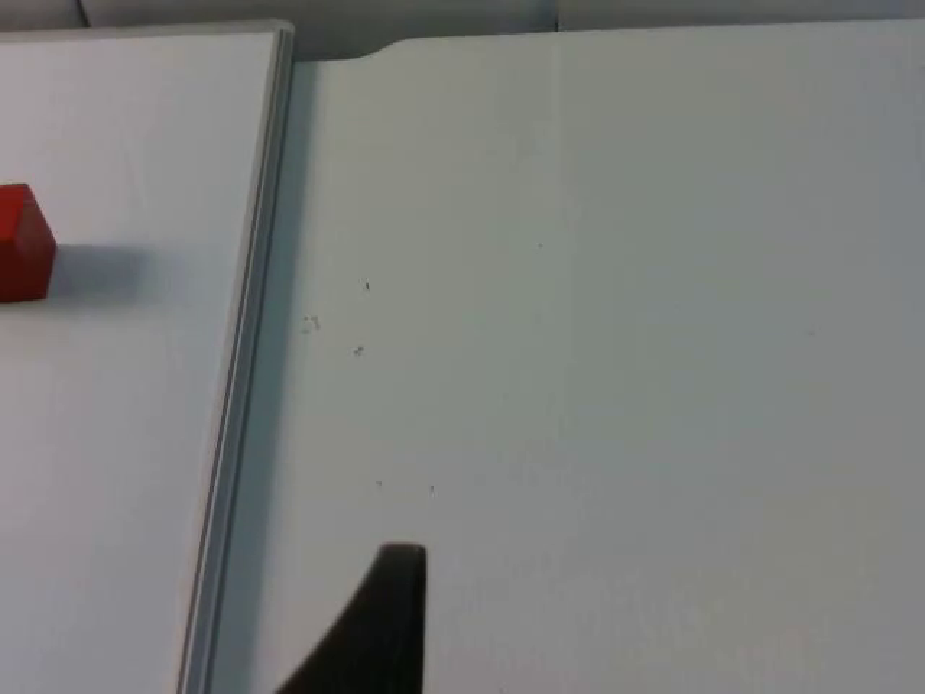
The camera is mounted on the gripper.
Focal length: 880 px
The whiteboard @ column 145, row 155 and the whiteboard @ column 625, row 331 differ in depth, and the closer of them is the whiteboard @ column 625, row 331.
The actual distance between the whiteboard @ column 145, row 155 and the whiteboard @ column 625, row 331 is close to 35.7 cm.
